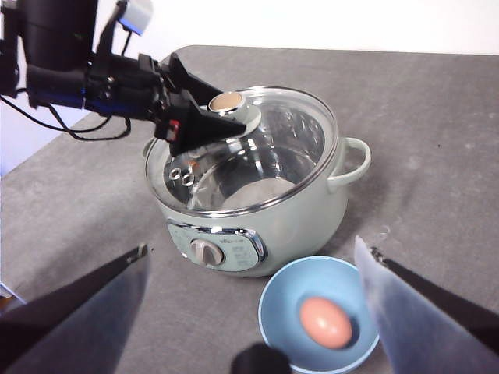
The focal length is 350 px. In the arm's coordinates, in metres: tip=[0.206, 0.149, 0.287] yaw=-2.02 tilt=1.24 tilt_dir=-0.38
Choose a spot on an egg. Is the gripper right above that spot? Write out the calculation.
Egg: pixel (325, 322)
Where the gripper would land: (284, 353)
Gap right in the picture ≈ 0.028 m
Gap up in the picture ≈ 0.091 m
Picture right, in the arm's axes = (cos(yaw), sin(yaw)) = (cos(-2.02), sin(-2.02)) = (-0.434, -0.901)
Picture up, in the arm's axes = (-sin(yaw), cos(yaw)) = (0.901, -0.434)
Move = gap right · picture right + gap up · picture up = 0.028 · (-0.434, -0.901) + 0.091 · (0.901, -0.434) = (0.070, -0.065) m
New position = tip + move = (0.206, 0.149) + (0.070, -0.065) = (0.276, 0.084) m
Distance to move = √(0.070² + (-0.065)²) = 0.096 m
Lined up (within 0.02 m)? 0.096 ≥ 0.02, so no
